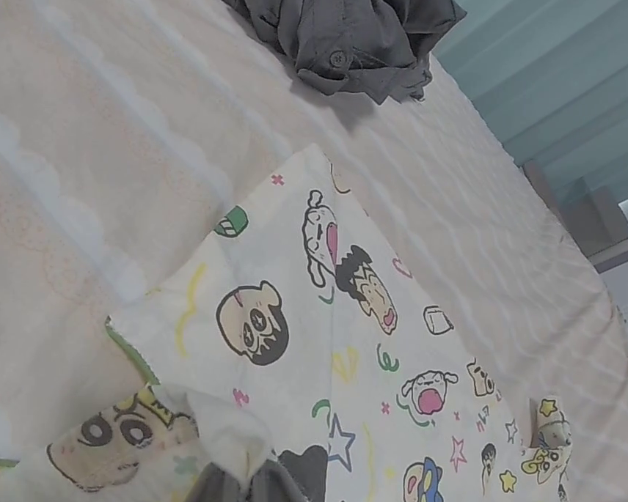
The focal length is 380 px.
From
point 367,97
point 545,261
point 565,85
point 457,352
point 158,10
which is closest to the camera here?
point 158,10

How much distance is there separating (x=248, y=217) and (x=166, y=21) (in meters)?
0.171

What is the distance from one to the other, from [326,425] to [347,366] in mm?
49

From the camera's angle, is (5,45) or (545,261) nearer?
(5,45)

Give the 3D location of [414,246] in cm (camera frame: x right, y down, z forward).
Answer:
(9.0, -0.4, 34.1)

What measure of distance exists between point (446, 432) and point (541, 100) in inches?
57.03

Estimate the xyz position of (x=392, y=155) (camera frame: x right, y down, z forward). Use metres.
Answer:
(0.084, -0.101, 0.404)

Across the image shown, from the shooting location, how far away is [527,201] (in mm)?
955

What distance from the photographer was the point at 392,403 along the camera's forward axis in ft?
0.737

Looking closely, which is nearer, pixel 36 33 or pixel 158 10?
pixel 36 33

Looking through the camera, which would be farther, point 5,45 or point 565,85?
point 565,85

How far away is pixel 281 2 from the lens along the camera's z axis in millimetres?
290

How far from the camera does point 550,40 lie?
3.758ft

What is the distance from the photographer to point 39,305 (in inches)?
4.48

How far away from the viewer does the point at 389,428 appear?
21.3 centimetres

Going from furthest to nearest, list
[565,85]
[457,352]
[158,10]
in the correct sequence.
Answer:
[565,85], [457,352], [158,10]

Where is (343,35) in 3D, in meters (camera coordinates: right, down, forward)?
(0.029, -0.175, 0.291)

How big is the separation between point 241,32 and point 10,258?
11.21 inches

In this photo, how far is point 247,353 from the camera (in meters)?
0.158

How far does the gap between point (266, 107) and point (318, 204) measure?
0.100 metres

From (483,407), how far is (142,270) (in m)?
0.288

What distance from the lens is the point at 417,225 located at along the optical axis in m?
0.366

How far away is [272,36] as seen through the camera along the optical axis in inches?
12.64
